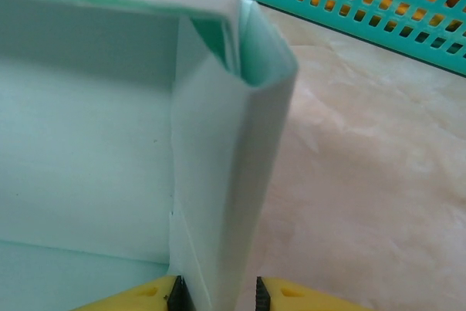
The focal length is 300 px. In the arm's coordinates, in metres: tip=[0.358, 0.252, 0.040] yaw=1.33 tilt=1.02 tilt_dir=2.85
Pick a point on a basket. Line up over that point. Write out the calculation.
Basket: pixel (418, 23)
Spot straight below the gripper: (221, 291)
Gap right in the image ≈ 0.127 m
Gap up in the image ≈ 0.163 m
Image right, in the arm's axes = (cos(yaw), sin(yaw)) = (cos(1.33), sin(1.33)) = (0.238, 0.971)
Image up, in the arm's axes = (-sin(yaw), cos(yaw)) = (-0.971, 0.238)
Move = gap right · image right + gap up · image up = 0.127 · (0.238, 0.971) + 0.163 · (-0.971, 0.238) = (-0.128, 0.162) m
Goal = tip + move = (0.358, 0.252) + (-0.128, 0.162) = (0.230, 0.414) m
Distance to move = √((-0.128)² + 0.162²) = 0.206 m
Lined up before the move (within 0.02 m)? 0.206 ≥ 0.02, so no
